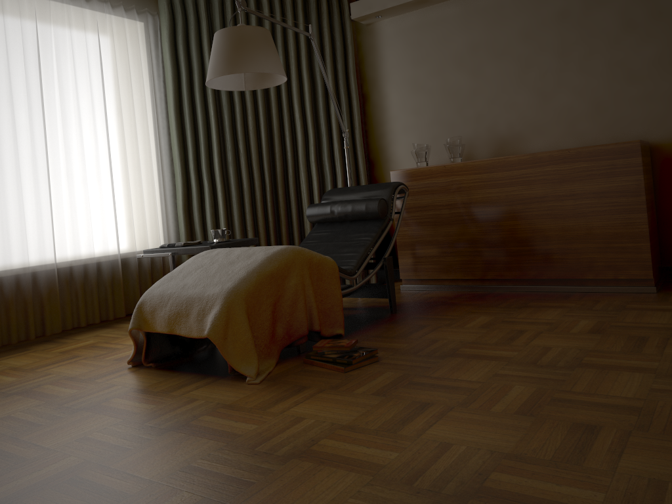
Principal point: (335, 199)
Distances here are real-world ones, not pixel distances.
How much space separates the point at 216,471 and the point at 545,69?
3499 millimetres

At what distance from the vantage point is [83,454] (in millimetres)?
1784

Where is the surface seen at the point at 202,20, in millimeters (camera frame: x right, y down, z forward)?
(-1038, -1398, 4507)

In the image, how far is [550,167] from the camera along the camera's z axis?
12.0ft

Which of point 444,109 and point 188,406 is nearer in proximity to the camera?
point 188,406

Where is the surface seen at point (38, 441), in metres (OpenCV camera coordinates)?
(-0.99, 0.80, 1.93)

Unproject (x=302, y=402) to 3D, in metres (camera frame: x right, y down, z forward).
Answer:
(-0.12, 0.72, 2.07)

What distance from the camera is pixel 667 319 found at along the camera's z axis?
9.03 feet

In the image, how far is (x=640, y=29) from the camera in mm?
3731

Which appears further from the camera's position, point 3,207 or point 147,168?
point 147,168

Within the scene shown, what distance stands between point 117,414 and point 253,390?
19.8 inches

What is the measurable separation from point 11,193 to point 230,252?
1.62 meters

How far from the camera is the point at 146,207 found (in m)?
4.33

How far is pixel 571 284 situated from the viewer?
365cm

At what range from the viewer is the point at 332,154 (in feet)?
15.6

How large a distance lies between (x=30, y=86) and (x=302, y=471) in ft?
10.4

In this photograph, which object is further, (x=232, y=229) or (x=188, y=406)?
(x=232, y=229)

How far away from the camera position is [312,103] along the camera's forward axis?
4747mm

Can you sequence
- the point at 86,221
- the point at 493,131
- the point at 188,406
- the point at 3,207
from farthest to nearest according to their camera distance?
the point at 493,131 → the point at 86,221 → the point at 3,207 → the point at 188,406

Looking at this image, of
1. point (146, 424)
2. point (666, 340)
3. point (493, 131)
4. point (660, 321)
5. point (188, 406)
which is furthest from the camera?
point (493, 131)

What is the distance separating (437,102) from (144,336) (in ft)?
9.43

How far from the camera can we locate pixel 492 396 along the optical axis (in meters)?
1.96

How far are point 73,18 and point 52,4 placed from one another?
0.56 ft
